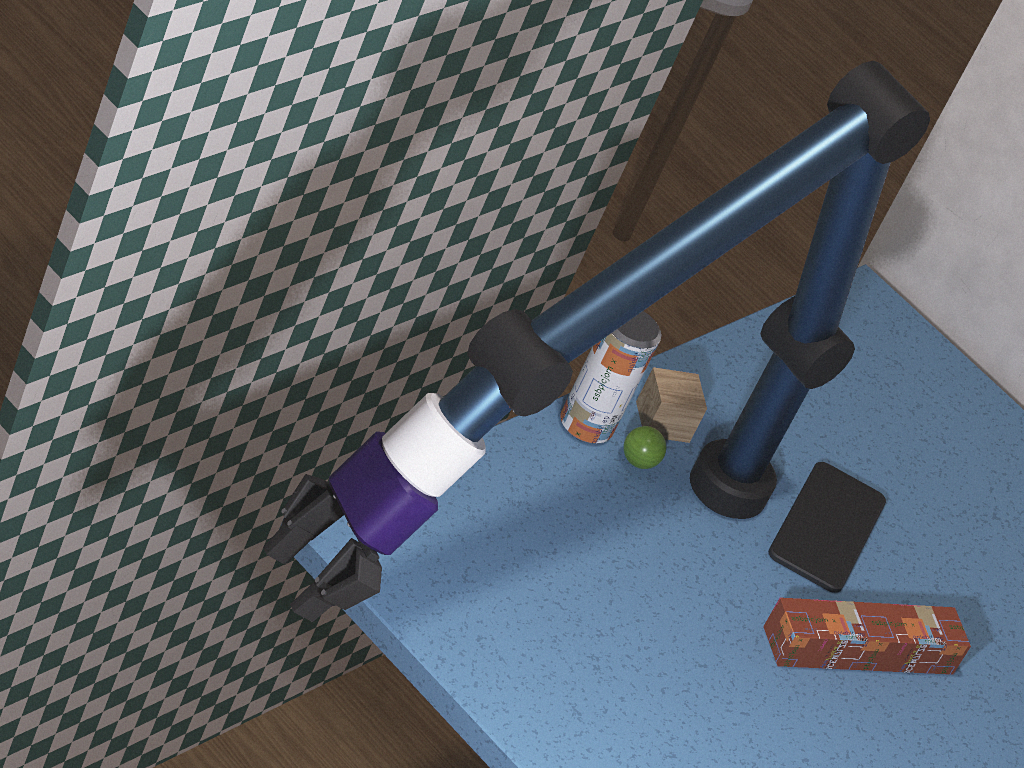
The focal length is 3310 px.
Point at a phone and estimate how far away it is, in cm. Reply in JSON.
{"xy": [827, 527], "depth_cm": 308.2}
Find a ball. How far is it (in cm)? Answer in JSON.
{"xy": [644, 447], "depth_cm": 303.8}
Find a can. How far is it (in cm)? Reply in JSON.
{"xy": [610, 380], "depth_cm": 300.9}
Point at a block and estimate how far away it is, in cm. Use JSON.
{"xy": [672, 403], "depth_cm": 307.5}
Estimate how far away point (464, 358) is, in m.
3.685
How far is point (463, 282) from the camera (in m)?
3.549
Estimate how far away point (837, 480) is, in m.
3.135
